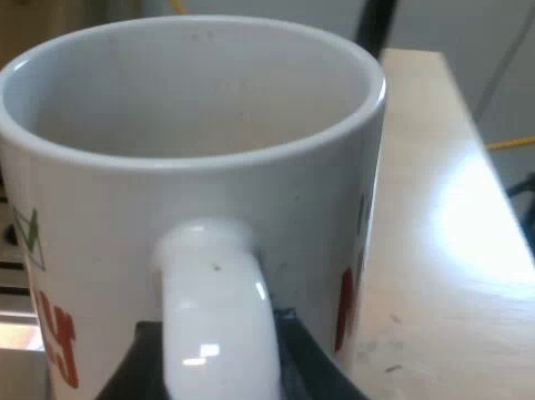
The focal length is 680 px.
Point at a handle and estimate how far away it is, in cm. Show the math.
Position in the image: (222, 367)
Edge pixels: (163, 347), (275, 341)
Apparent span = √((275 - 163)² + (347 - 341)²) = 112 px
Real span ≈ 1.5 cm
Distance from the camera = focal length × real span / apparent span = 680 × 1.5 / 112 = 9.1 cm
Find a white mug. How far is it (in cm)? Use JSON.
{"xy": [246, 221], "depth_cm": 11.8}
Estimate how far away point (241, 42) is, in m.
0.171
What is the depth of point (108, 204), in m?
0.116
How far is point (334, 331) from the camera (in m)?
0.155
